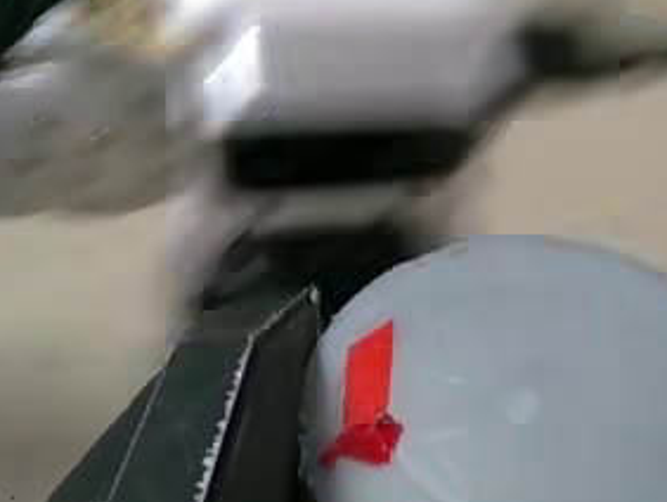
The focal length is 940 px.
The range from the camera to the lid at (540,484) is 7.8cm.
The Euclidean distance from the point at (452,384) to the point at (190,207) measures 9.3cm.
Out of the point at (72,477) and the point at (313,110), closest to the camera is the point at (72,477).
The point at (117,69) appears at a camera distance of 22.0cm.
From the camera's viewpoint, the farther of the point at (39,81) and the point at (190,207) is the point at (39,81).
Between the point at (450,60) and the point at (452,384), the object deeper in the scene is the point at (450,60).
